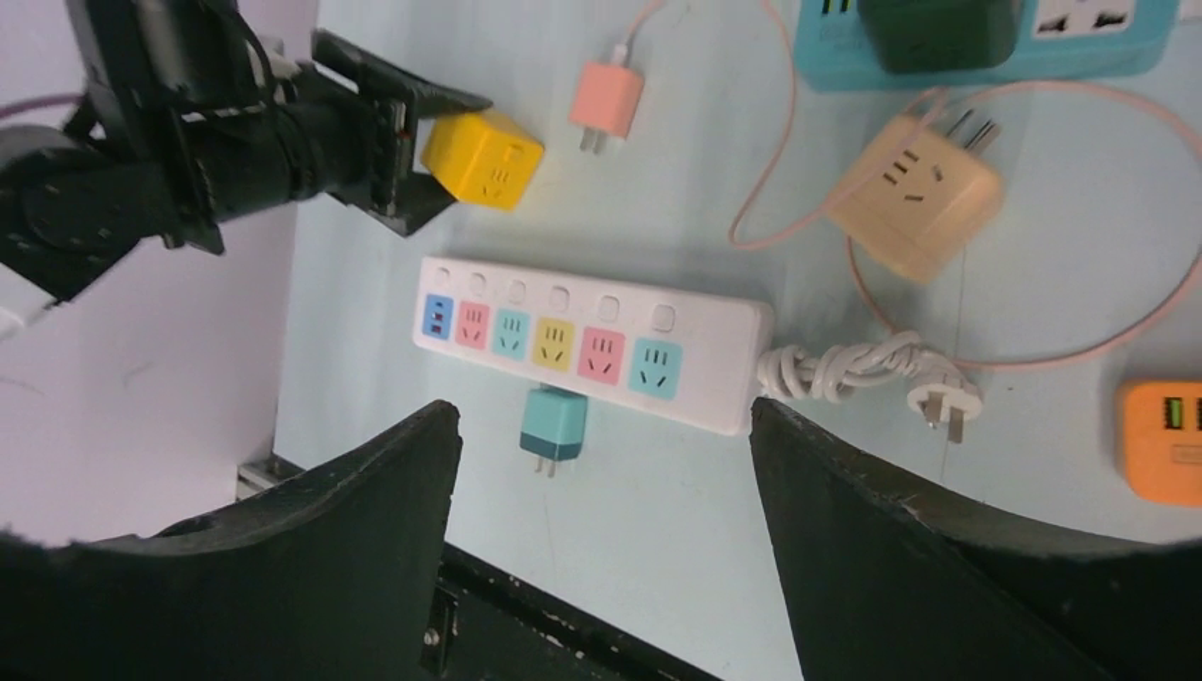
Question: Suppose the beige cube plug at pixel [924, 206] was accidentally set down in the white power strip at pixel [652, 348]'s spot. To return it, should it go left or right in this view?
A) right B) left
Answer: A) right

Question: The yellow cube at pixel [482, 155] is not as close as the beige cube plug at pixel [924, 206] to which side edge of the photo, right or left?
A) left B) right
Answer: B) right

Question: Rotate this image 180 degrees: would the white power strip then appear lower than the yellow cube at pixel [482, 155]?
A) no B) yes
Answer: A) no

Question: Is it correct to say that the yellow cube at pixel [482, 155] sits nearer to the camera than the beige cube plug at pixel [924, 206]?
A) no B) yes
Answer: A) no

